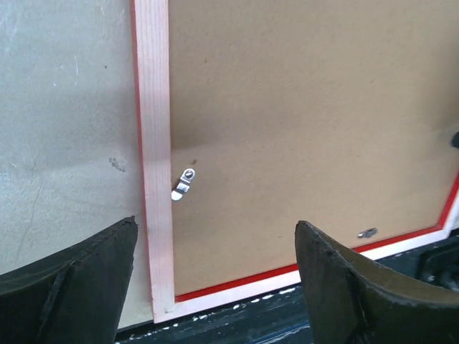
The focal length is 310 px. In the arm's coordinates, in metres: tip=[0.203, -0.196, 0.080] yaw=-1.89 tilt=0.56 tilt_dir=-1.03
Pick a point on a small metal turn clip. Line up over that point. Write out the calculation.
Small metal turn clip: at (182, 185)
Spot straight below the gripper: (180, 171)
Error right in the picture ≈ 0.000 m
Error up in the picture ≈ -0.010 m
Picture right, in the arm's axes = (cos(yaw), sin(yaw)) = (cos(-1.89), sin(-1.89)) = (-0.314, -0.949)
Picture up, in the arm's axes = (-sin(yaw), cos(yaw)) = (0.949, -0.314)
Move = error right * picture right + error up * picture up = 0.000 * (-0.314, -0.949) + (-0.010) * (0.949, -0.314) = (-0.009, 0.003) m
Target = tip + move = (0.203, -0.196) + (-0.009, 0.003) = (0.194, -0.193) m
Distance to move = sqrt((-0.009)^2 + 0.003^2) = 0.009 m
Already lined up (within 0.02 m)? 0.009 < 0.02, so yes
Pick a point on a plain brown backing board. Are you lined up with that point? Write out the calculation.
Plain brown backing board: at (319, 107)
Spot straight below the gripper: (180, 171)
Error right in the picture ≈ 0.106 m
Error up in the picture ≈ 0.035 m
Picture right, in the arm's axes = (cos(yaw), sin(yaw)) = (cos(-1.89), sin(-1.89)) = (-0.314, -0.949)
Picture up, in the arm's axes = (-sin(yaw), cos(yaw)) = (0.949, -0.314)
Move = error right * picture right + error up * picture up = 0.106 * (-0.314, -0.949) + 0.035 * (0.949, -0.314) = (0.000, -0.112) m
Target = tip + move = (0.203, -0.196) + (0.000, -0.112) = (0.203, -0.308) m
Distance to move = sqrt(0.000^2 + (-0.112)^2) = 0.112 m
Lined up (within 0.02 m)? 0.112 >= 0.02, so no
